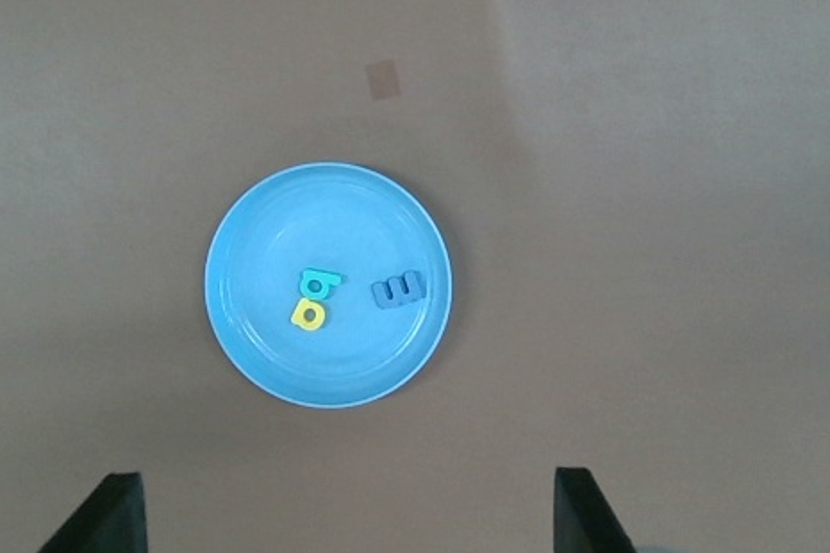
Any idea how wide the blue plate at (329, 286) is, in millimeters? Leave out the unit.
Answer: 197
